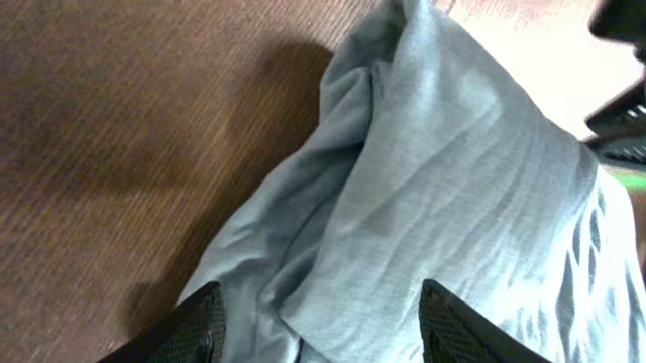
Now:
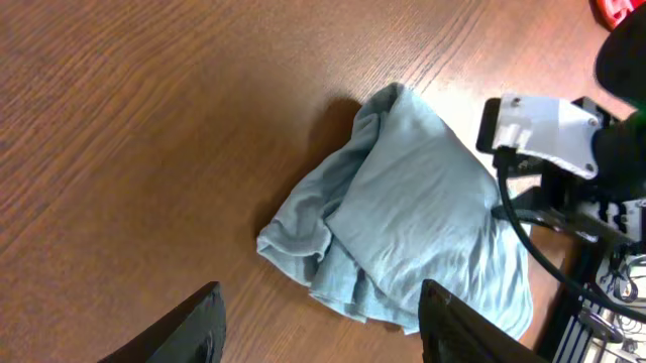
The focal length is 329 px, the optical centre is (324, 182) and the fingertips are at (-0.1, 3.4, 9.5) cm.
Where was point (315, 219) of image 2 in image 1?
[256, 315]
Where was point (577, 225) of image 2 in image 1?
out of view
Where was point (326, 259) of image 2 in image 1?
out of view
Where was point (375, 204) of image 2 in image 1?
[384, 267]
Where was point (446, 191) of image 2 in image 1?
[523, 209]
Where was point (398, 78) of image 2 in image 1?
out of view
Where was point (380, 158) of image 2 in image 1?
[385, 163]
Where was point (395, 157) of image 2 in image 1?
[417, 159]
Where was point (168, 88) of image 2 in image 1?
out of view
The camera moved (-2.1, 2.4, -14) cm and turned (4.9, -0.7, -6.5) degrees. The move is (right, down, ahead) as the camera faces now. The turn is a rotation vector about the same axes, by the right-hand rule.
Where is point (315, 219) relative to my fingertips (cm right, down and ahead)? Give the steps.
Same point in image 1: (256, 315)
Lens distortion: small
With the camera's turn undone = (256, 315) rotated by (-4.9, 0.7, 6.5) degrees = (241, 340)
Shift in y = 340 - 219 = 121 px
Pixels from centre = 340 - 182 = 158 px
Depth = (focal length * move down - pixels from centre * move ahead) / shift = (329 * 2.4 - 158 * (-14)) / 121 = (789.6 - (-2212)) / 121 = 3001.6 / 121 = 24.8 cm
Right of the camera = (x - centre x) * depth / focal length = (315 - 324) * 24.8 / 329 = -0.7 cm
Down from the camera = (y - centre y) * depth / focal length = (219 - 182) * 24.8 / 329 = 2.8 cm
Offset = (right, down, depth) - fingertips = (-0.7, 2.8, 24.8) - (-0.1, 3.4, 9.5) = (-0.6, -0.6, 15.3) cm
Between the fingers? no
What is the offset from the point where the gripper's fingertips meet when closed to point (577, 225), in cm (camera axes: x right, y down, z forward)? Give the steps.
Same point in image 1: out of view, so can't triangulate
Estimated depth ~ 24.4 cm
Right of the camera ~ 19.1 cm
Down from the camera ~ 3.3 cm
Offset = (right, down, depth) - fingertips = (19.1, 3.3, 24.4) - (-0.1, 3.4, 9.5) = (19.2, -0.1, 14.9) cm
Between the fingers? no
